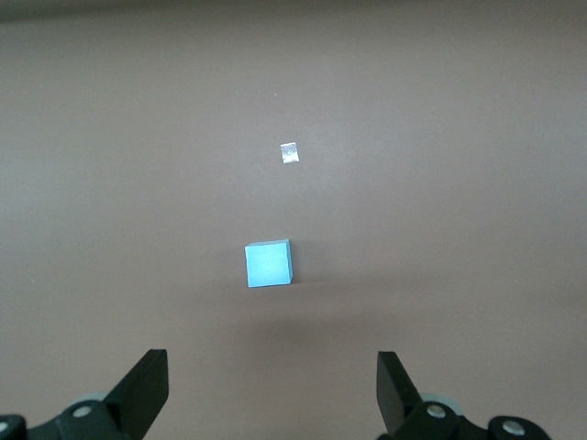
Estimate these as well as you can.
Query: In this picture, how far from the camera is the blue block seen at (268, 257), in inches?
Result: Estimated at 20.1 inches.
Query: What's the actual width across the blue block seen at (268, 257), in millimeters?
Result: I'd estimate 64 millimeters.
